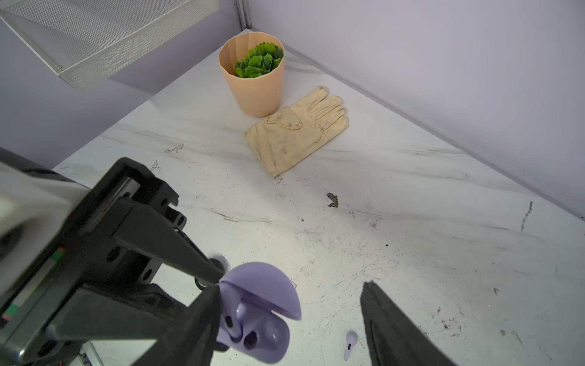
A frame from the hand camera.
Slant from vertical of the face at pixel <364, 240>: 90°
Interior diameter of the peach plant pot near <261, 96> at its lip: 12.8 cm
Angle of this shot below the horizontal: 66°
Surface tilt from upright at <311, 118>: 85°
